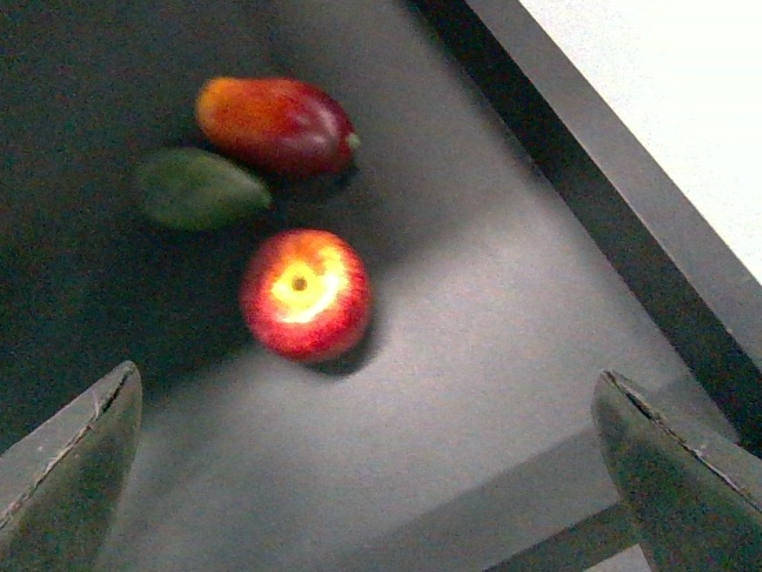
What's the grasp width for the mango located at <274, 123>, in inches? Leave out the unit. 2.6
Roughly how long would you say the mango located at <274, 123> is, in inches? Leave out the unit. 4.3
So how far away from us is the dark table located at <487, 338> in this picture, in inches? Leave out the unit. 13.1
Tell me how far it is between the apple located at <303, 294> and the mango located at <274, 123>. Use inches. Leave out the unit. 4.6
